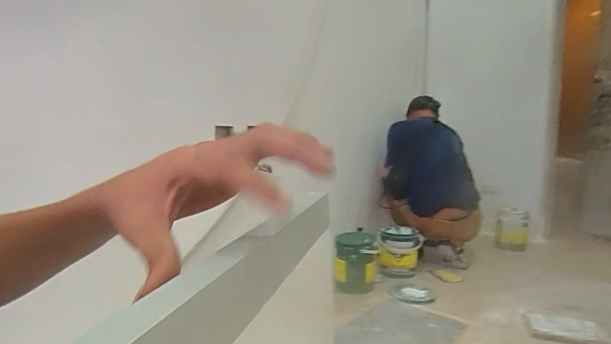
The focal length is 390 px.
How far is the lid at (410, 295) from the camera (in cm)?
160.1
